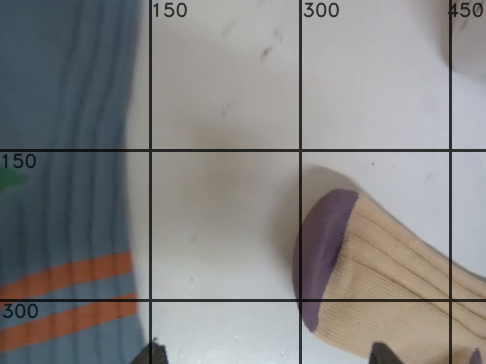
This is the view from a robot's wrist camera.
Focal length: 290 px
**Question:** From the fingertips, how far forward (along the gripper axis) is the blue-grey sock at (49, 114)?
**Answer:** 77 mm

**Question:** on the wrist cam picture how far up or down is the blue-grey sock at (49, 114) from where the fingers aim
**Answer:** 56 mm up

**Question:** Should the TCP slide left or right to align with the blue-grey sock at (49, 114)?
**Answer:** Left

